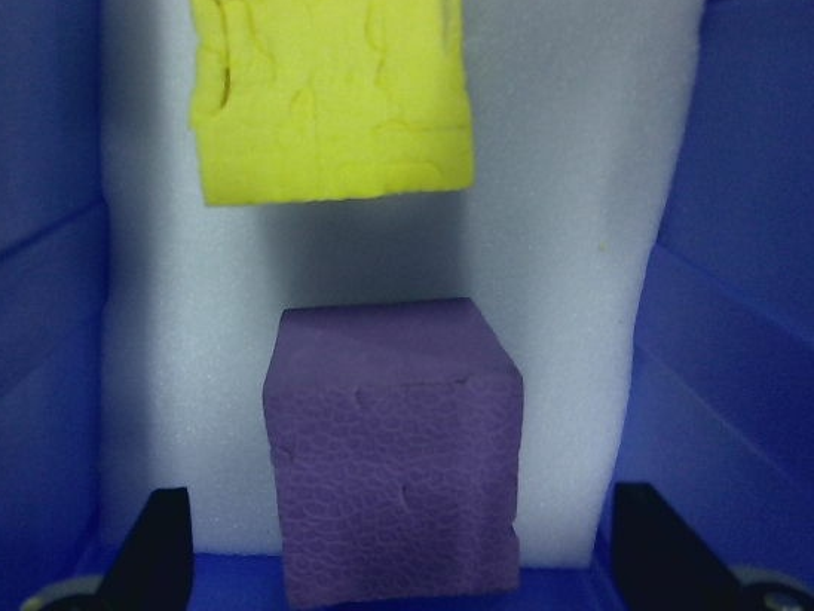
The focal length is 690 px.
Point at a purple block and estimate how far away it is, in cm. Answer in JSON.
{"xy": [395, 449], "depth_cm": 16.3}
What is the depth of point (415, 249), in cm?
21.0
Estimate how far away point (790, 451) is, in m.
0.150
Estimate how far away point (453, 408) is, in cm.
16.0
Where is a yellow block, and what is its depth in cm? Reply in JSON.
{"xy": [331, 45], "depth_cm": 14.2}
